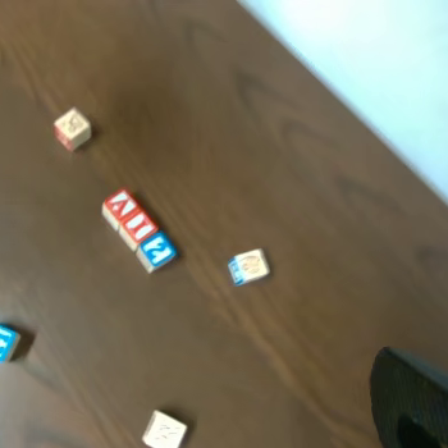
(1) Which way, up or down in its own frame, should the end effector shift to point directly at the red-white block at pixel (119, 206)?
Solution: Down
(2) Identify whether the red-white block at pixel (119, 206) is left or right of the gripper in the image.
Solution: Left
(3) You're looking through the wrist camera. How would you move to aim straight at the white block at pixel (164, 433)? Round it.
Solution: Right: 0 inches, then down: 11 inches
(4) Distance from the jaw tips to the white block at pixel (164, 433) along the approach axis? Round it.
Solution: Roughly 8 inches
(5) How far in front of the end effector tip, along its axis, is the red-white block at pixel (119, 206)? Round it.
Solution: Roughly 14 inches
